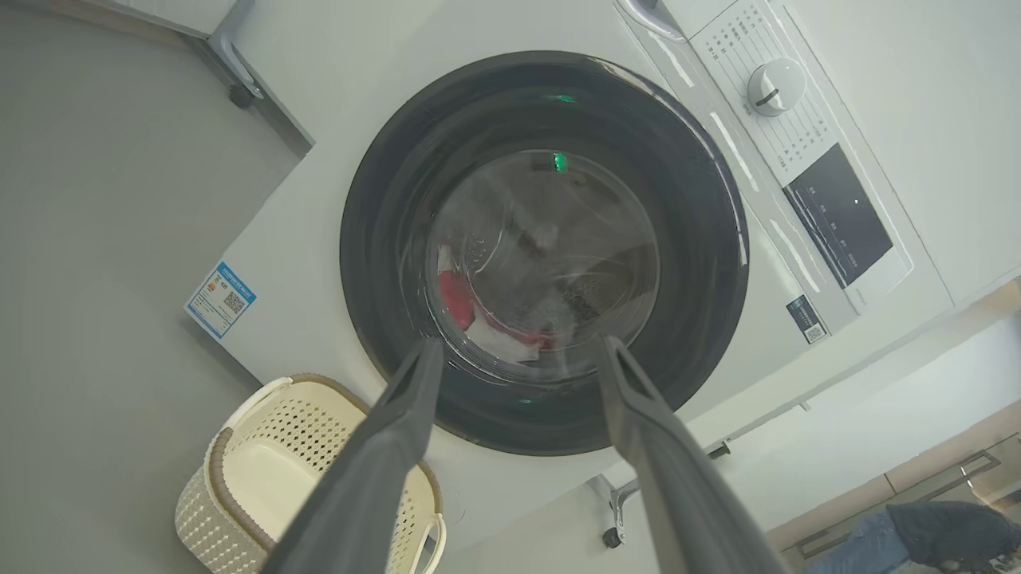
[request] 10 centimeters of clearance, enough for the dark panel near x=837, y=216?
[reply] Yep
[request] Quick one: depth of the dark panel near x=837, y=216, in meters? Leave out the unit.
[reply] 0.403
